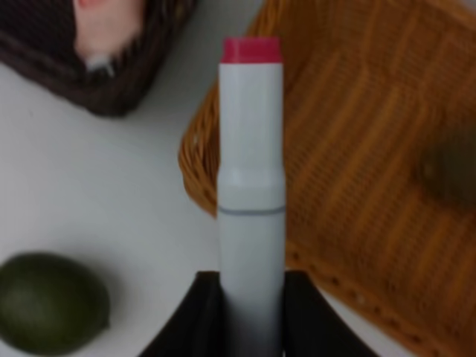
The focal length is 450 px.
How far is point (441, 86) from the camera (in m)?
0.32
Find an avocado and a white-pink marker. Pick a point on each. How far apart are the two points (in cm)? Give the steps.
Avocado: pixel (55, 306), depth ≈ 25.4 cm
White-pink marker: pixel (251, 180), depth ≈ 9.1 cm
Offset in the image plane ≈ 12.6 cm
Depth offset = 25.4 - 9.1 = 16.3 cm
Straight-line distance = √(offset in the image plane² + depth offset²) = √(12.6² + 16.3²) = 20.6 cm
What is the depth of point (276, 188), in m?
0.09
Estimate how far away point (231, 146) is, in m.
0.09
